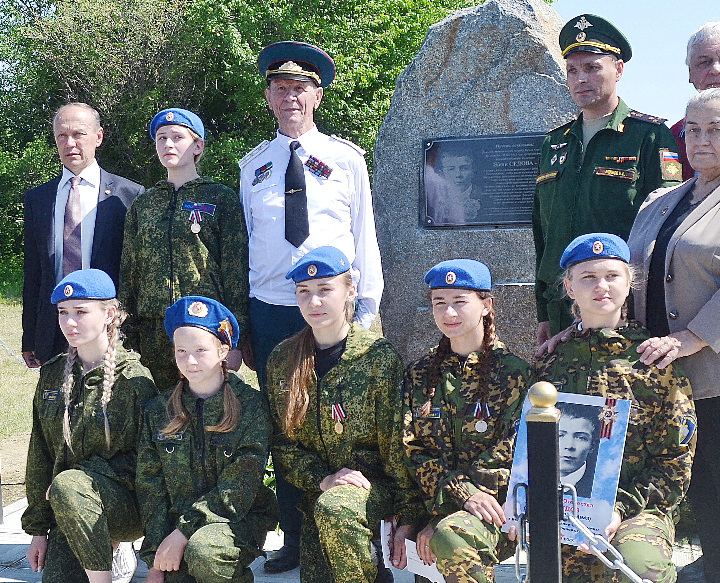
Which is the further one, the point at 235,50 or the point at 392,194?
the point at 235,50

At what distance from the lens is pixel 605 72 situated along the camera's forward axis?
365 centimetres

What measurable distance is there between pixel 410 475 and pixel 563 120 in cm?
207

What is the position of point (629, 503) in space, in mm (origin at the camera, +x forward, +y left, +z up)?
(2997, -877, -691)

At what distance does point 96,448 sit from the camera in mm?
3499

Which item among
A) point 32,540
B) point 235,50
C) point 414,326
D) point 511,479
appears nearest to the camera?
point 511,479

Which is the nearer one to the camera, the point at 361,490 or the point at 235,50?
the point at 361,490

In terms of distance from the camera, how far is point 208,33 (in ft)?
56.7

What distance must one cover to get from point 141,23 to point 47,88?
2466 mm

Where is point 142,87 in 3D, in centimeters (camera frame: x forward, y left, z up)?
(1732, 422, 395)

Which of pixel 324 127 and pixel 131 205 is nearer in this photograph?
pixel 131 205

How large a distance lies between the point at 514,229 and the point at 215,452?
1964mm

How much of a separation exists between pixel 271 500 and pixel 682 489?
1475 millimetres

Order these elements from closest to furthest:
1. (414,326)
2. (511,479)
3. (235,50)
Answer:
1. (511,479)
2. (414,326)
3. (235,50)

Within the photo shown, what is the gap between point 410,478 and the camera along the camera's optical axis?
3.24 metres

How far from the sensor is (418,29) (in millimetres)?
19194

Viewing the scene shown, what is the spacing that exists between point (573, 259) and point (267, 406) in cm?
125

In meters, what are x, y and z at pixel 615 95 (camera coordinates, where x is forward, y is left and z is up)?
(3.74, -1.04, 0.80)

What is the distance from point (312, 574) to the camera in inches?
129

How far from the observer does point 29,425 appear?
25.2ft

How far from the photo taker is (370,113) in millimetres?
18470

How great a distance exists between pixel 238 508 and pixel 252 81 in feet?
48.5

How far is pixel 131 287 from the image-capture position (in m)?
3.94
